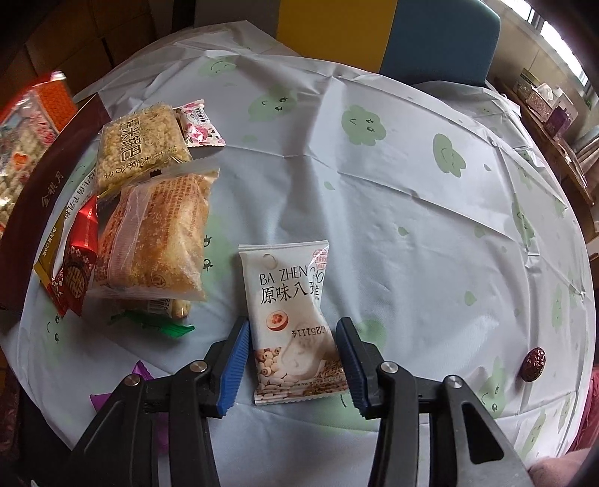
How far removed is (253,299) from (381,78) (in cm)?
33.2

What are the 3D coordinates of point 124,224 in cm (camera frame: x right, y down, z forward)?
(-8.5, -1.9, 9.1)

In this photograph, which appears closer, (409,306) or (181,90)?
(409,306)

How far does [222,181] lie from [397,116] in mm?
196

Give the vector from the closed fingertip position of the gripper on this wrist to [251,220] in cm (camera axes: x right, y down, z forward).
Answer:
(-2.8, -6.2, 1.2)

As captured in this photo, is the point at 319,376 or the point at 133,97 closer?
the point at 319,376

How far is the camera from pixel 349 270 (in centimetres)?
13.3

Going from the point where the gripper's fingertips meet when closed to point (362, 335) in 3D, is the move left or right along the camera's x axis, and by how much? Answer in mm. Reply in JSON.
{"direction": "right", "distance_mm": 37}

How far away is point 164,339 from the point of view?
4.37 inches

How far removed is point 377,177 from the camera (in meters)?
0.161

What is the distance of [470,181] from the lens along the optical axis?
17.2 cm

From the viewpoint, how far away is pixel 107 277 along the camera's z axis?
80 millimetres

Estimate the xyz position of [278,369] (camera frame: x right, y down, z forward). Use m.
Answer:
(-0.008, 0.053, 0.104)

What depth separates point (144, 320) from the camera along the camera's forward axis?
0.104 m

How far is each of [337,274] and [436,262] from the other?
0.248ft

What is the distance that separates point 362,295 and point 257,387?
0.077 metres

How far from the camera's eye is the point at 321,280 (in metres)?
0.123

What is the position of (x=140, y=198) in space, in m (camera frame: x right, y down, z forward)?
(-0.082, -0.034, 0.099)

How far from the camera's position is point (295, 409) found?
0.103 meters

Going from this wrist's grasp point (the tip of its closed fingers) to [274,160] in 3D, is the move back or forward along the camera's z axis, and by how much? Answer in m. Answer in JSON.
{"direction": "forward", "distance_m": 0.030}

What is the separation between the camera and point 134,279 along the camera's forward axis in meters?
0.082

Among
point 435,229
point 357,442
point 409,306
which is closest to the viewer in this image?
point 357,442

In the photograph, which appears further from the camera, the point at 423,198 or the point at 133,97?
the point at 133,97

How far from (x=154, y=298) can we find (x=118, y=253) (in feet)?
0.092

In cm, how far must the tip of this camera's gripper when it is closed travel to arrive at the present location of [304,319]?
2.0

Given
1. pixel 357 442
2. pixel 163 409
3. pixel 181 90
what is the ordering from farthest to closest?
pixel 181 90 > pixel 357 442 > pixel 163 409

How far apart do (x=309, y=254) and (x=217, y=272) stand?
0.176 ft
